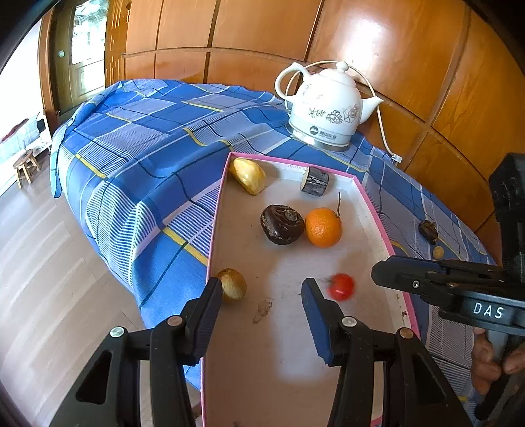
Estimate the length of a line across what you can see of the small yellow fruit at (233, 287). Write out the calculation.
True span ≈ 2.5 cm
Edge pixels: (228, 268), (237, 300)
Span in the image = √((237 − 228)² + (300 − 268)²) = 33 px
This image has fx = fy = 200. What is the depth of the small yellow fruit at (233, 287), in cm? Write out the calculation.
Depth = focal length × true span / span in the image = 200 × 2.5 / 33 = 15.2 cm
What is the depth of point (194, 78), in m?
0.63
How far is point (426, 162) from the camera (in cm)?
41.5
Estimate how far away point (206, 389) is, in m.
0.11
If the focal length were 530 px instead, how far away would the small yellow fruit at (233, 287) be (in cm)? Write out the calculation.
Depth = focal length × true span / span in the image = 530 × 2.5 / 33 = 40.2 cm
